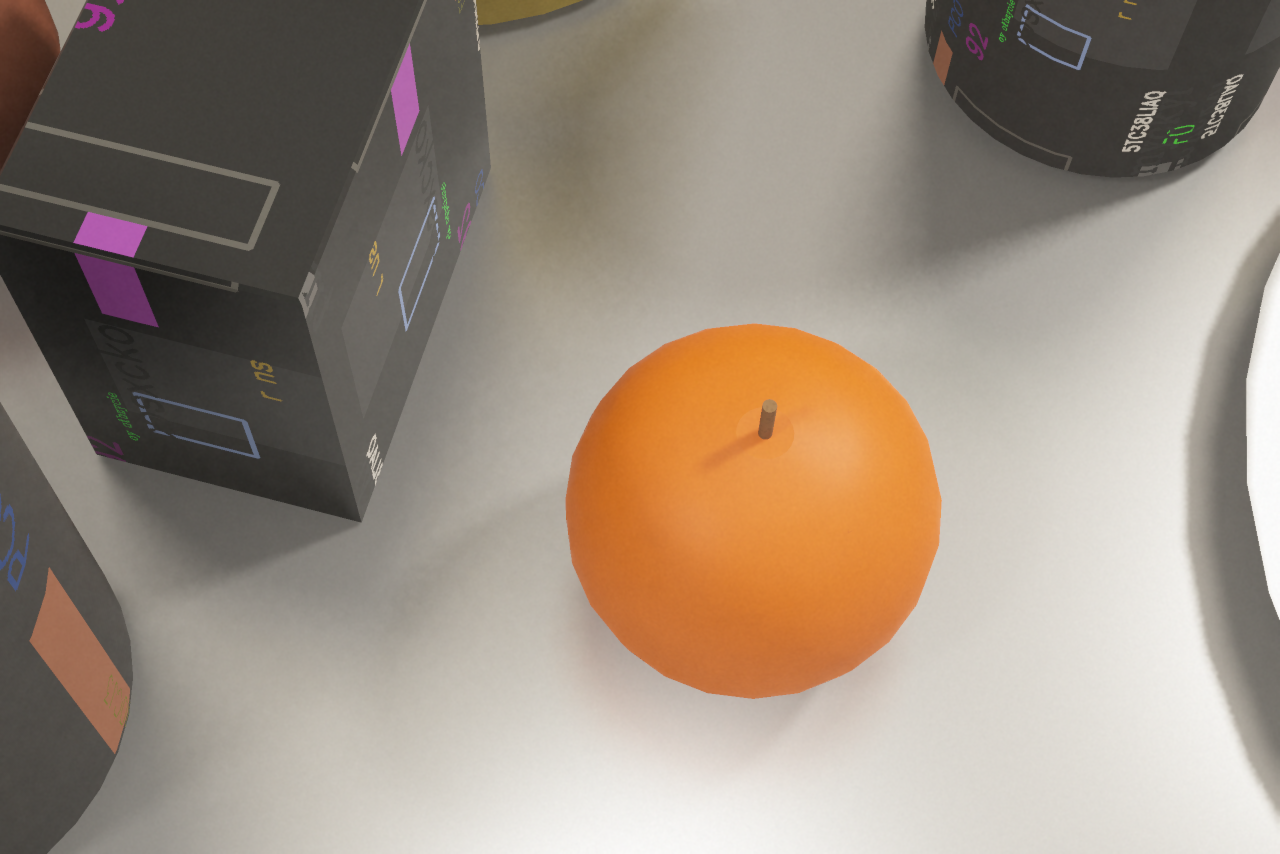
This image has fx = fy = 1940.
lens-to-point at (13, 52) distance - 39 cm
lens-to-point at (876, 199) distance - 43 cm
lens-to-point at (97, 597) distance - 35 cm
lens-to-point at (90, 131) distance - 33 cm
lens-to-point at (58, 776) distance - 34 cm
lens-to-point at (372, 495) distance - 40 cm
